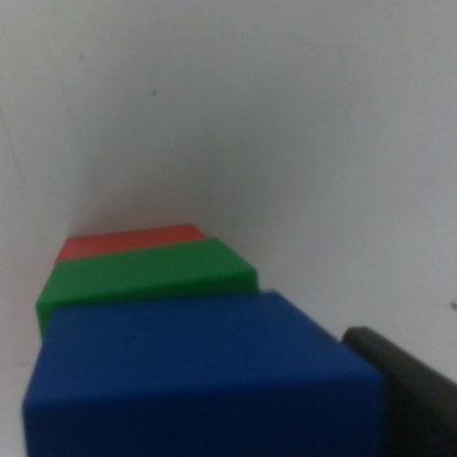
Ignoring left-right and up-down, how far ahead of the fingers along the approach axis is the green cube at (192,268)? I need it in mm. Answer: 39 mm
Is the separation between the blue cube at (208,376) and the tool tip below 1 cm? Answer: No
